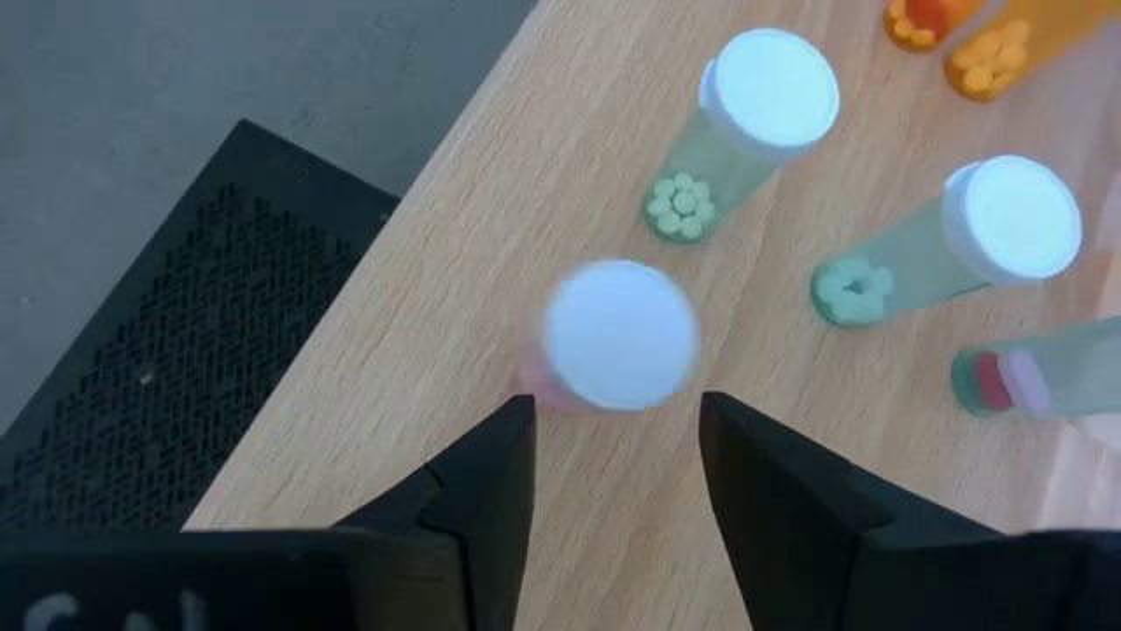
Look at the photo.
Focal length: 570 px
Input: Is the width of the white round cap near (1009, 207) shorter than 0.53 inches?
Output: no
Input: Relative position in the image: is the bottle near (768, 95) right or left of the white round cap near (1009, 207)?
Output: left
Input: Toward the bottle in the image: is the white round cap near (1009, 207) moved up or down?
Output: up
